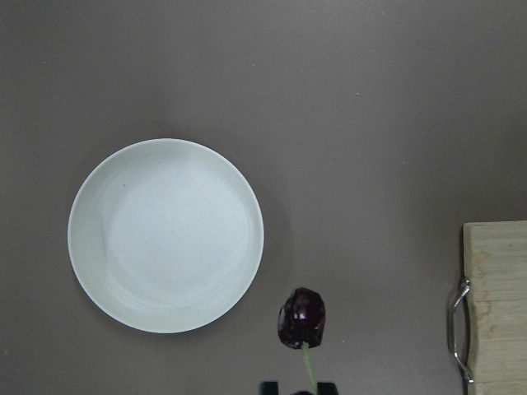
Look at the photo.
[request] Say the depth of the plate.
[reply] It's about 41.1cm away.
[request] Quick check: width of the plate?
[reply] roughly 19.7cm
